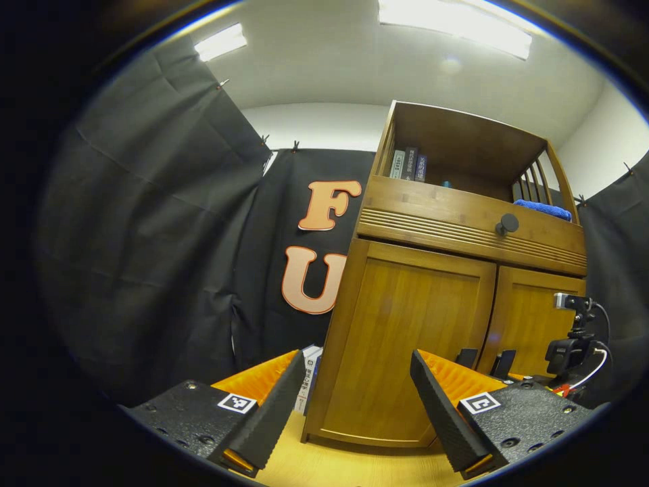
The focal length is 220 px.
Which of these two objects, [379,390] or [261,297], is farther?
[261,297]

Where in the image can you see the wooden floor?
(348, 467)

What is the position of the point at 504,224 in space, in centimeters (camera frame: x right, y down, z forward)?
(31.2, -4.2, 28.2)

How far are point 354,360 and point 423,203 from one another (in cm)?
35.4

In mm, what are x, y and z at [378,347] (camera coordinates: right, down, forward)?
(87, 202, 323)

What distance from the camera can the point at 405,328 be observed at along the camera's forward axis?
32.0 centimetres

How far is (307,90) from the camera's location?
186.5 cm

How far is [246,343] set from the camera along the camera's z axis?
86.9 cm

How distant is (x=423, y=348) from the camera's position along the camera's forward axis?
0.30m

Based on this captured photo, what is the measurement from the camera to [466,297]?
303 millimetres

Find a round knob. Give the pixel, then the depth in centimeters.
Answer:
[507, 223], 28.0 centimeters

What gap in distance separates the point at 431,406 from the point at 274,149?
4.854ft

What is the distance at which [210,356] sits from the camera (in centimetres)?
73.7

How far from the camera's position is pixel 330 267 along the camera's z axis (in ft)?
2.86

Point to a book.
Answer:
[311, 375]

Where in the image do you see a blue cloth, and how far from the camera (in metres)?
[541,208], 0.309 metres

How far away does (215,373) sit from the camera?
0.73 metres

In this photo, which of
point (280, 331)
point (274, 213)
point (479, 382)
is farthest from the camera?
point (274, 213)

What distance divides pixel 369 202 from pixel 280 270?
2.114ft

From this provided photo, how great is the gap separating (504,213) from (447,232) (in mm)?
145

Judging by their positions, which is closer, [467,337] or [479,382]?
[479,382]

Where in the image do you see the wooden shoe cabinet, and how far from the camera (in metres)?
(443,271), 0.325 metres
